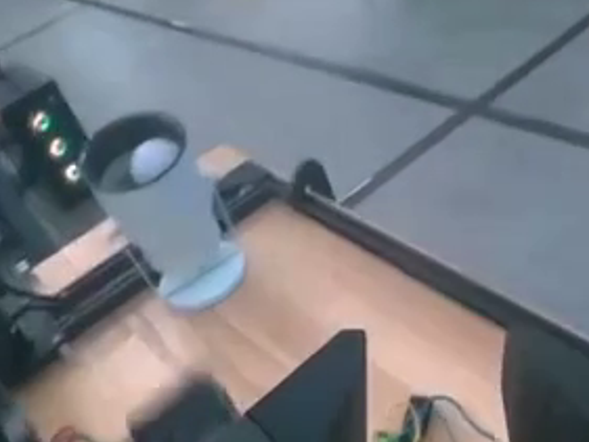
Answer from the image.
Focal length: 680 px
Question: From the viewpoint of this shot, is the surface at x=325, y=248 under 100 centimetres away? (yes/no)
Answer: Yes.

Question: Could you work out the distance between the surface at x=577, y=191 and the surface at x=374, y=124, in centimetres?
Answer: Around 90.8 centimetres.

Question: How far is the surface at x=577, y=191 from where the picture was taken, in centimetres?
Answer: It's about 201.6 centimetres away.

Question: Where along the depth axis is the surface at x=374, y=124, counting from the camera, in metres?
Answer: The surface at x=374, y=124 sits about 2.679 metres away.

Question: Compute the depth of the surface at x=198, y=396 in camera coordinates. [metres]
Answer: It's roughly 0.239 metres from the lens.

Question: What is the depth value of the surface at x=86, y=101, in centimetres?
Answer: Maybe 377.0 centimetres.

